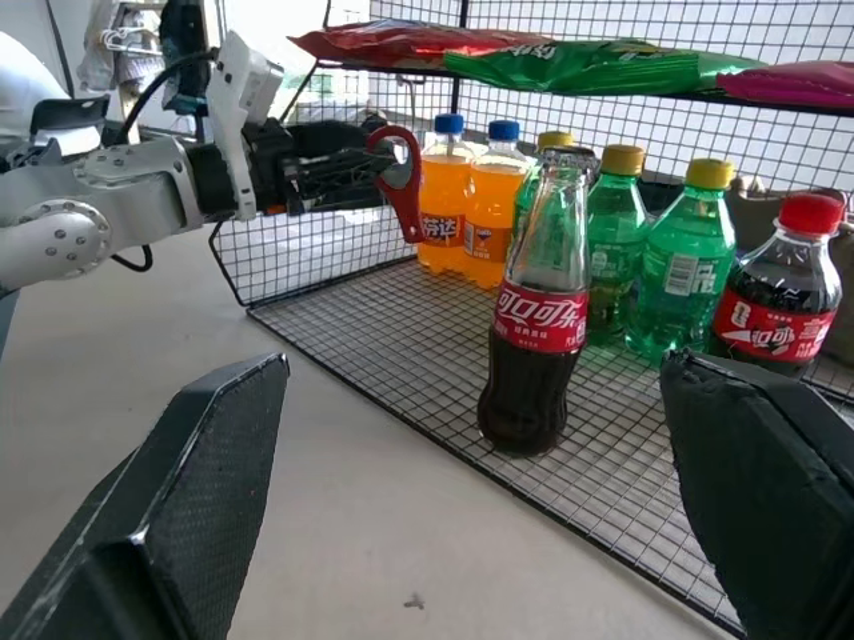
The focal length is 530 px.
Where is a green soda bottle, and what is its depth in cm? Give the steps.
Position in the image: (615, 206)
Edges: (617, 332), (619, 144)
Apparent span = √((619 − 617)² + (332 − 144)²) = 188 px
True span ≈ 14.5 cm
Distance = focal length × true span / apparent span = 530 × 14.5 / 188 = 40.9 cm
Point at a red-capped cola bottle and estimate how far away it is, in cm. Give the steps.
Position in the image: (541, 307)
Edges: (517, 453), (567, 148)
Apparent span = √((567 − 517)² + (453 − 148)²) = 309 px
True span ≈ 16.8 cm
Distance = focal length × true span / apparent span = 530 × 16.8 / 309 = 28.8 cm
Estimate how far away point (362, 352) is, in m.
0.412
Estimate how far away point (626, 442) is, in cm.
33.5
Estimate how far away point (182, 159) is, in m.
0.338
